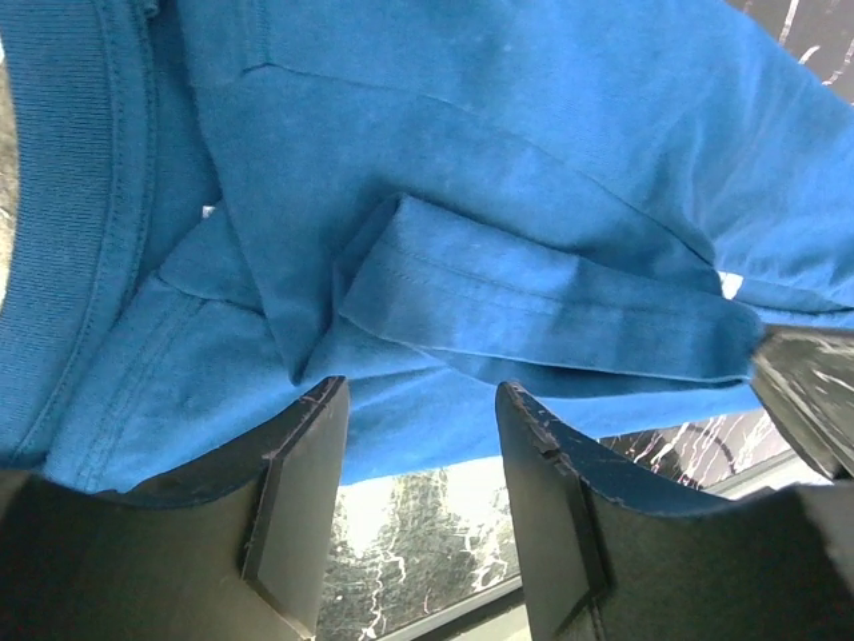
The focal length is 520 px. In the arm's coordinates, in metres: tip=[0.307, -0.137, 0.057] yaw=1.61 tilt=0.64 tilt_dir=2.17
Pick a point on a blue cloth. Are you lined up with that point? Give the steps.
Blue cloth: pixel (475, 194)
Spot straight below the gripper: (384, 354)
Error right in the image ≈ 0.040 m
Error up in the image ≈ 0.043 m
Image right, in the arm's axes = (cos(yaw), sin(yaw)) = (cos(1.61), sin(1.61)) = (-0.039, 0.999)
Image up, in the arm's axes = (-sin(yaw), cos(yaw)) = (-0.999, -0.039)
Move = error right · image right + error up · image up = 0.040 · (-0.039, 0.999) + 0.043 · (-0.999, -0.039) = (-0.045, 0.038) m
Goal = tip + move = (0.307, -0.137) + (-0.045, 0.038) = (0.262, -0.099) m
Length of the move = √((-0.045)² + 0.038²) = 0.059 m
Lined up (within 0.02 m)? 0.059 ≥ 0.02, so no
